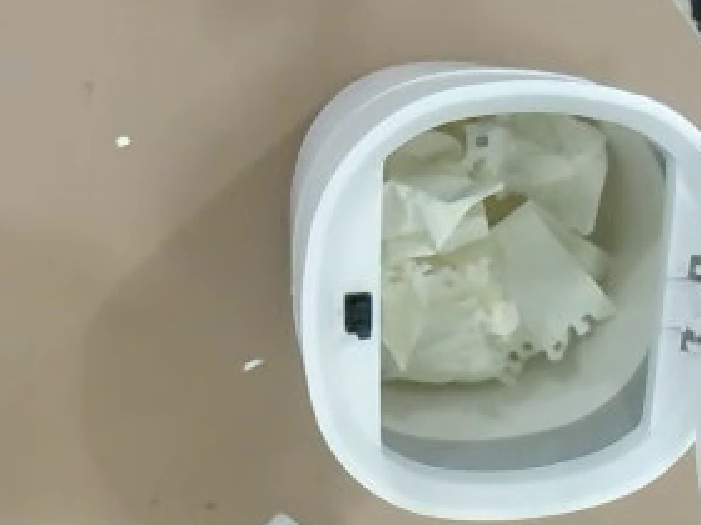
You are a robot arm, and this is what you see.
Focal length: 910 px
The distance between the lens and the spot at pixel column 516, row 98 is 24.2 cm.
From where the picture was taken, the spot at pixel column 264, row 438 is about 40.0 cm away.
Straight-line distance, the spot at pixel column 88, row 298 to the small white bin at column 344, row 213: 17.3 cm.
